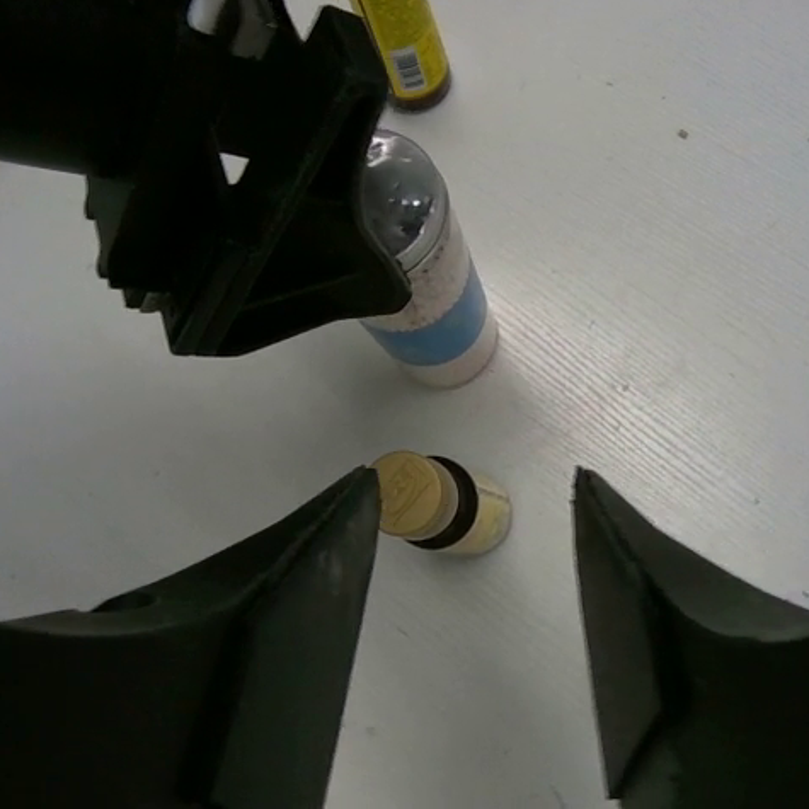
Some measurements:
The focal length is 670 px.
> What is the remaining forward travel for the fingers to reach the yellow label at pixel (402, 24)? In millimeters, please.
Approximately 298 mm.
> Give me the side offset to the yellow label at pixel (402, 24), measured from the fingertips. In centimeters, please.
Maybe 4.9 cm left.
